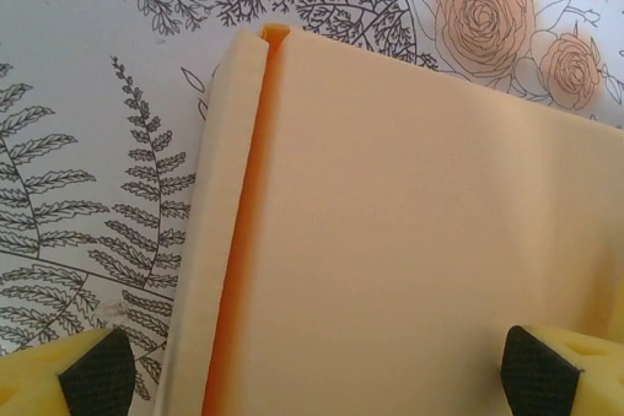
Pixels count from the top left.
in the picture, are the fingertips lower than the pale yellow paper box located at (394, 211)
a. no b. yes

b

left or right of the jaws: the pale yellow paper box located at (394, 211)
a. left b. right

b

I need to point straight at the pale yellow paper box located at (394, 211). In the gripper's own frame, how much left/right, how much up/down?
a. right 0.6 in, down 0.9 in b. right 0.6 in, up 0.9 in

b

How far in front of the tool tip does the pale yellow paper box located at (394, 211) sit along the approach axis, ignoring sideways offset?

0.5 in

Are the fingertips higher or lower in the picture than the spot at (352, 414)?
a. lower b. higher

b

